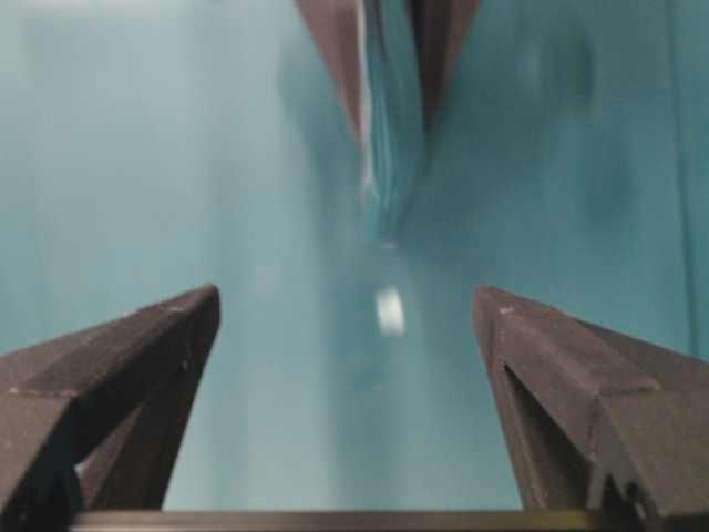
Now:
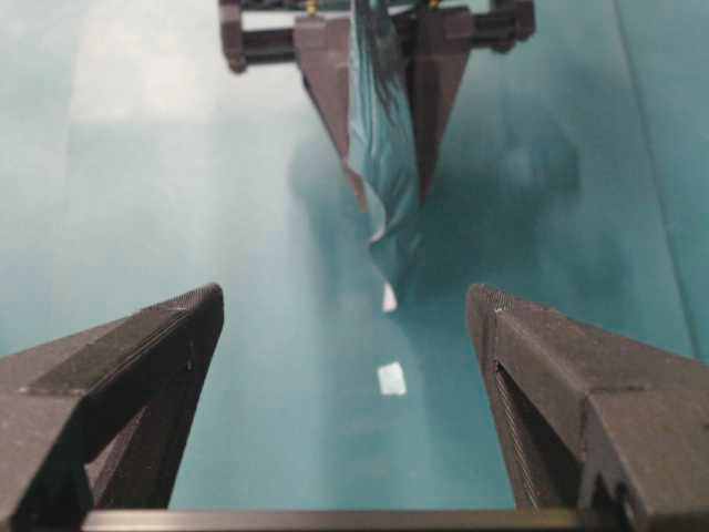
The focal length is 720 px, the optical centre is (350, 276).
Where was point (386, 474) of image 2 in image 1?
[385, 406]
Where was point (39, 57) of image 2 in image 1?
out of view
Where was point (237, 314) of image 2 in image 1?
[234, 249]
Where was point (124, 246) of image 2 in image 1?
[108, 173]
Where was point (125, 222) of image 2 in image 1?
[106, 145]
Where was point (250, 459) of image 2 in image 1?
[257, 392]
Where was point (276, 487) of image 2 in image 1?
[282, 417]
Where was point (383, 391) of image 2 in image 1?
[383, 327]
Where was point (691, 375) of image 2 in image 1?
on the gripper
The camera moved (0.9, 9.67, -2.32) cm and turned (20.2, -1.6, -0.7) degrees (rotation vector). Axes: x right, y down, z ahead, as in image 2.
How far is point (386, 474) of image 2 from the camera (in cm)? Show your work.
In image 1: (385, 406)
Lens distortion: small
With the camera's turn undone = (385, 406) rotated by (-20.2, 1.6, 0.7) degrees = (408, 700)
Parallax in y = 700 - 474 = 226 px
Pixels from centre = 700 - 276 = 424 px
Depth = (focal length * move down - pixels from centre * move ahead) / parallax = (720 * 9.67 - 424 * (-2.32)) / 226 = (6962.4 - (-983.68)) / 226 = 7946.08 / 226 = 35.2 cm
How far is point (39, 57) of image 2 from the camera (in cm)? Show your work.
In image 1: out of view, so can't triangulate
Depth by eye: about 45.4 cm
